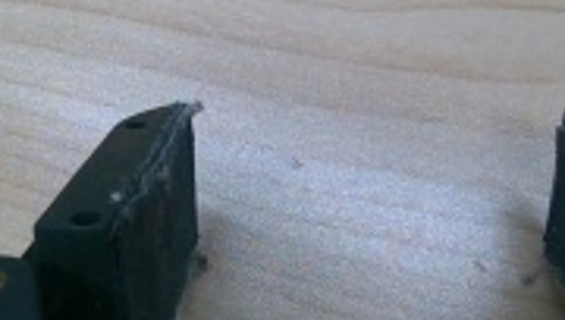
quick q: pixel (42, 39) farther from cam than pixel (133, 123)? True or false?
True.
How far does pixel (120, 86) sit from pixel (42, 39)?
About 19 mm.
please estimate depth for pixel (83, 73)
About 125 mm.
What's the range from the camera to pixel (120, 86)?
About 123 mm.
